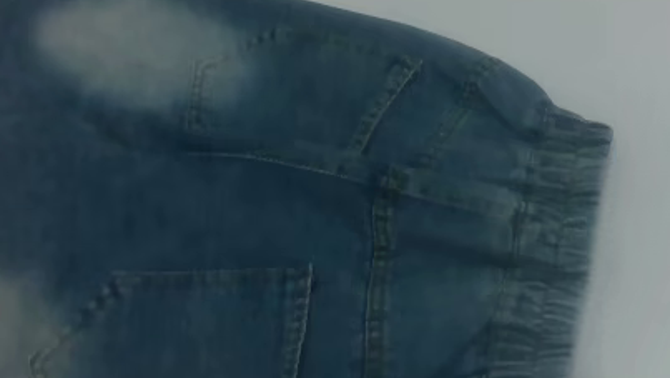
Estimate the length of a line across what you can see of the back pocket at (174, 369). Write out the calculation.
Physical size ≈ 13.4 cm
Opposite edges: (32, 373), (298, 366)
Size in the image = √((298 − 32)² + (373 − 366)²) = 266 px
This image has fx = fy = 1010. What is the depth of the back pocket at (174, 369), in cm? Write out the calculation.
Depth = focal length × physical size / size in the image = 1010 × 13.4 / 266 = 50.9 cm
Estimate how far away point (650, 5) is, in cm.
69.6
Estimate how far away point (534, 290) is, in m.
0.542
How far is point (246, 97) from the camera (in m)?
0.636
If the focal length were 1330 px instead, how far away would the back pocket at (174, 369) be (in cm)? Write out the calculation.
Depth = focal length × physical size / size in the image = 1330 × 13.4 / 266 = 67.0 cm
